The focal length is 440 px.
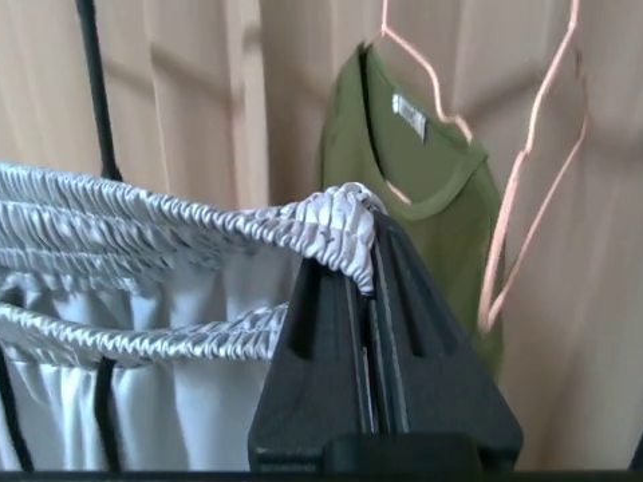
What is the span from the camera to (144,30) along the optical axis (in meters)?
0.687

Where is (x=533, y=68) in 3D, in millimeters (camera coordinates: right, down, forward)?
(229, -186, 460)

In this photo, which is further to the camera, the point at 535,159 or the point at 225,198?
the point at 225,198

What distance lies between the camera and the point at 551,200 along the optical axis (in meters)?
0.504

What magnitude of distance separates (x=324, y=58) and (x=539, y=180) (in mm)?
302

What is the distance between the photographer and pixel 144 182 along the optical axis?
79.5cm

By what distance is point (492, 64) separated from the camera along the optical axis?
0.472 metres

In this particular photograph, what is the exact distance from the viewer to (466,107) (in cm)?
50.2

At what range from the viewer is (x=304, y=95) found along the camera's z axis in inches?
23.06

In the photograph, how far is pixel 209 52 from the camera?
0.615 m

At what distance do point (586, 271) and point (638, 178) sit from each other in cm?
12.0

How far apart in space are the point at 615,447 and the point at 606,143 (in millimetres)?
421

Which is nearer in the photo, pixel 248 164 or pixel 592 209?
pixel 592 209

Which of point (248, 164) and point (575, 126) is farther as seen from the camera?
point (248, 164)

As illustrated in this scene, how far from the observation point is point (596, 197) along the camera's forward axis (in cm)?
48.0

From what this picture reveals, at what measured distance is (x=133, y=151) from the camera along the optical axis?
30.57 inches

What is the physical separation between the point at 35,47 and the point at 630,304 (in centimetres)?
98.3

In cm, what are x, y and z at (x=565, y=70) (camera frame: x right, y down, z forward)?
(25.7, -18.0, 44.8)

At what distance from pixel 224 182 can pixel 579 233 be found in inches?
19.96

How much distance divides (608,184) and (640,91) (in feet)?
0.321

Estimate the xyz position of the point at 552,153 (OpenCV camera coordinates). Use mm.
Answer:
(262, -99, 484)
